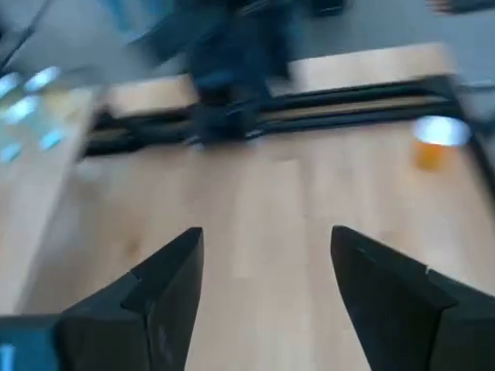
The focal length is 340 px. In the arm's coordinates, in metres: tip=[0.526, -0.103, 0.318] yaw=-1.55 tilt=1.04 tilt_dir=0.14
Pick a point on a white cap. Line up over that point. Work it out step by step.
White cap: at (441, 130)
Going straight down, the gripper lands: below the image
Error right in the image ≈ 0.206 m
Error up in the image ≈ 0.272 m
Image right, in the arm's axes = (cos(yaw), sin(yaw)) = (cos(-1.55), sin(-1.55)) = (0.021, -1.000)
Image up, in the arm's axes = (-sin(yaw), cos(yaw)) = (1.000, 0.021)
Move = error right × image right + error up × image up = 0.206 × (0.021, -1.000) + 0.272 × (1.000, 0.021) = (0.276, -0.200) m
New position = tip + move = (0.526, -0.103) + (0.276, -0.200) = (0.802, -0.303) m
Distance to move = √(0.276² + (-0.200)²) = 0.341 m
Already lined up (within 0.02 m)? 0.341 ≥ 0.02, so no
